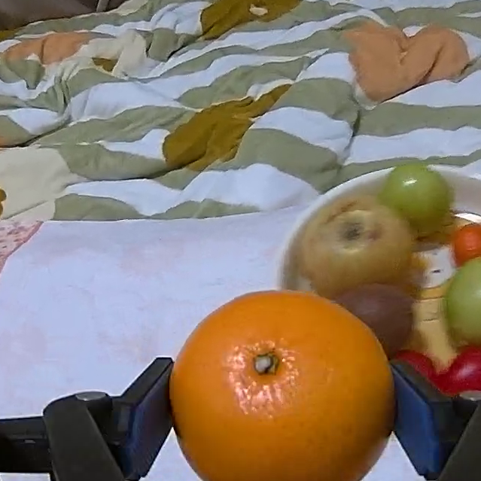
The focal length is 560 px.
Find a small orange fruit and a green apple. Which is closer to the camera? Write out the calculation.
Small orange fruit: at (280, 386), depth ≈ 11.2 cm
Green apple: at (414, 189), depth ≈ 37.0 cm
Depths: 11.2 < 37.0
Answer: small orange fruit
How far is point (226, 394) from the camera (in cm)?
11.4
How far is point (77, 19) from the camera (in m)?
1.32
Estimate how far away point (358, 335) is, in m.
0.12
